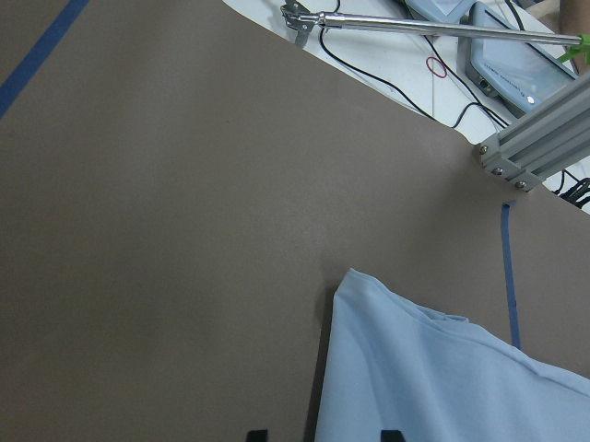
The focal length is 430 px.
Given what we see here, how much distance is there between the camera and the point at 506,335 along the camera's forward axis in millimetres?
347

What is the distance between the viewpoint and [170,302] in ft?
0.771

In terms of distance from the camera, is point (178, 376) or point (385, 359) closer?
point (178, 376)

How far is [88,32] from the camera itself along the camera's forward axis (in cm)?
28.4

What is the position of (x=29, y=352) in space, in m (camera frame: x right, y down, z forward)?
(-0.122, 0.059, 0.196)

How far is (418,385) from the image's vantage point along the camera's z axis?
286 millimetres

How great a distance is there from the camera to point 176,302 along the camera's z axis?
23.7 cm

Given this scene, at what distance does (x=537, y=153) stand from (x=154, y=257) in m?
0.354

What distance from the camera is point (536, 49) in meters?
0.838

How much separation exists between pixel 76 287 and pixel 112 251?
0.086 ft

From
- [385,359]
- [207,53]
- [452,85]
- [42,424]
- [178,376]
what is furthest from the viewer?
[452,85]

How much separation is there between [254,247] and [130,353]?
0.314 ft

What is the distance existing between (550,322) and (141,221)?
0.355 metres

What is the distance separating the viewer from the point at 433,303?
32.5 centimetres

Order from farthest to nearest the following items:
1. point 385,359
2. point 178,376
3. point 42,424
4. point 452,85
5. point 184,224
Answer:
point 452,85 → point 385,359 → point 184,224 → point 178,376 → point 42,424

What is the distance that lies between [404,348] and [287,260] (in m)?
0.101

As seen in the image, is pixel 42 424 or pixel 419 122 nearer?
pixel 42 424

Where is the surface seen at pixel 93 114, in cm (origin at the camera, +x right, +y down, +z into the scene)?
(-12.3, -6.6, 26.1)

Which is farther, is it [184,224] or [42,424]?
[184,224]

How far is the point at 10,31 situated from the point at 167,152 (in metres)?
0.117

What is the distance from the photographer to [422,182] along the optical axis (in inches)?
14.94

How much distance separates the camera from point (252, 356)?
24.3cm

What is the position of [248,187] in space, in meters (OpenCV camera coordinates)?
(-0.032, -0.025, 0.291)
